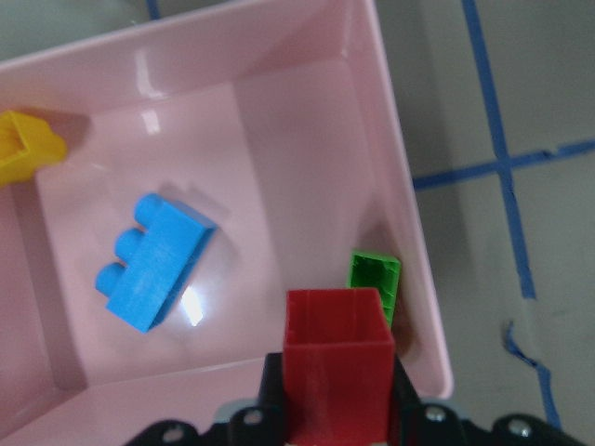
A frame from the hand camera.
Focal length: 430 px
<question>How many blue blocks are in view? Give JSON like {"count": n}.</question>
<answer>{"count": 1}</answer>
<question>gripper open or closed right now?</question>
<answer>Closed on an object</answer>
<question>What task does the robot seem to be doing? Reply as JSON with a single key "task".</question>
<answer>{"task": "moving toy blocks into or out of a pink bin"}</answer>
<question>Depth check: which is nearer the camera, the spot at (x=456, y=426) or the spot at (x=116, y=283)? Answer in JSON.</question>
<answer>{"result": "spot at (x=456, y=426)"}</answer>
